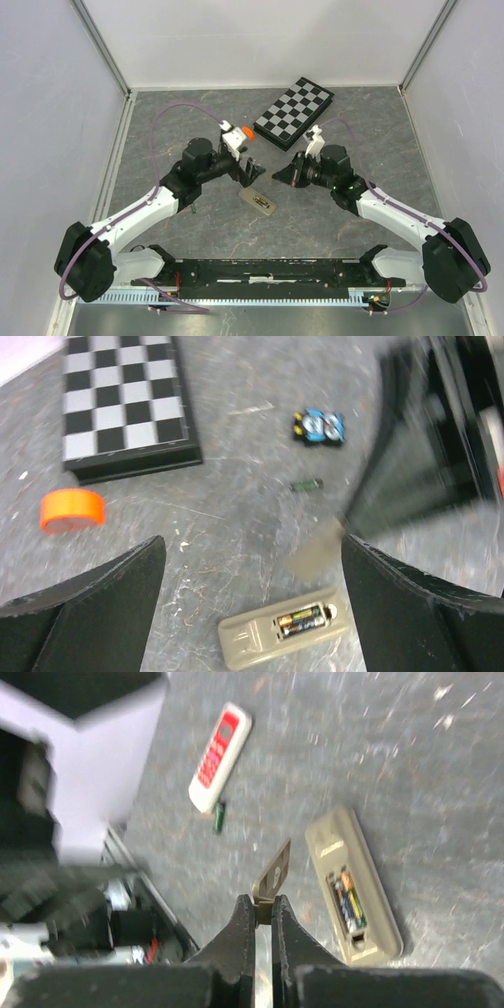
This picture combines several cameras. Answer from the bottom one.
What depth would a depth sensor at the camera report for the red-and-white remote at (221,756)? Answer: The camera sees the red-and-white remote at (221,756) at a depth of 42.6 cm.
What's the z-distance of the loose greenish battery at (218,816) from the camera? Answer: The loose greenish battery at (218,816) lies at roughly 43.7 cm from the camera.
Please report the distance between the lens and the thin beige battery cover at (273,873). Answer: The thin beige battery cover at (273,873) is at a depth of 16.0 cm.
